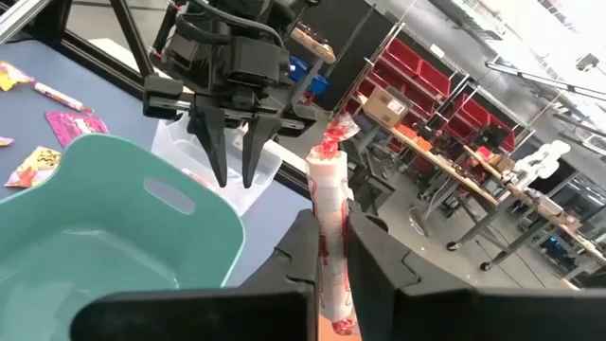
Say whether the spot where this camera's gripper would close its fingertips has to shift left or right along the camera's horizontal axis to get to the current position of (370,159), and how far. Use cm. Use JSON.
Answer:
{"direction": "right", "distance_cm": 53.9}

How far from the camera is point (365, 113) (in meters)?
2.906

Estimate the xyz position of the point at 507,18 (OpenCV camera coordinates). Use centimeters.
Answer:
(265.2, -201.3, 398.8)

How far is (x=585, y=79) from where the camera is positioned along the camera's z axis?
400.8 centimetres

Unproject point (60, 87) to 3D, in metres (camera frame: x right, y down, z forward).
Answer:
(-0.398, -0.137, 0.495)

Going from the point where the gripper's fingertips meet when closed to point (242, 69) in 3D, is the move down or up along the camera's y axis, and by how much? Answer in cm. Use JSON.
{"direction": "up", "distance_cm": 11.2}

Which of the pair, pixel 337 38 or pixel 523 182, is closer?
pixel 523 182

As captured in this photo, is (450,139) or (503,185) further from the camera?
(450,139)

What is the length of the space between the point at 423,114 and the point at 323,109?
132.3 centimetres

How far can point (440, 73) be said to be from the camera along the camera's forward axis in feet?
12.645

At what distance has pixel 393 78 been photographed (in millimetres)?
3825

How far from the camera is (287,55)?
0.980 ft

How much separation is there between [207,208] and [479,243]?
4.465m

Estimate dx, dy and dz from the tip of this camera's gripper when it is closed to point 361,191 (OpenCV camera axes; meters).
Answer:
(0.414, 0.131, 2.205)

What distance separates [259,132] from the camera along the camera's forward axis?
0.327 m

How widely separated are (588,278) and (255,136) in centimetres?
640.7

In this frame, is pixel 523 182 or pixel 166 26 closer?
pixel 166 26

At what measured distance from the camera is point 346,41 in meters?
3.939

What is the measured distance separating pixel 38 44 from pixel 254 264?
21.84 inches

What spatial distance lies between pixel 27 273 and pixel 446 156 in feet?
12.082

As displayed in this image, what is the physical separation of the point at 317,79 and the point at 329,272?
3.908 meters

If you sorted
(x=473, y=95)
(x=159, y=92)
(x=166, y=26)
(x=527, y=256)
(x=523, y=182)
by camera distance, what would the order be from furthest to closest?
(x=527, y=256), (x=473, y=95), (x=523, y=182), (x=166, y=26), (x=159, y=92)

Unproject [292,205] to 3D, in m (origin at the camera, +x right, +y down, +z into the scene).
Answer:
(-0.026, 0.068, 0.631)

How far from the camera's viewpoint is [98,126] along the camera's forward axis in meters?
0.475

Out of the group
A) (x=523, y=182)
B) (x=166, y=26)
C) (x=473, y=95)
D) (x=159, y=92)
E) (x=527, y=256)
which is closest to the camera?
(x=159, y=92)

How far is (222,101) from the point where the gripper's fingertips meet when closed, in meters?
0.244

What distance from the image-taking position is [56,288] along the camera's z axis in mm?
278
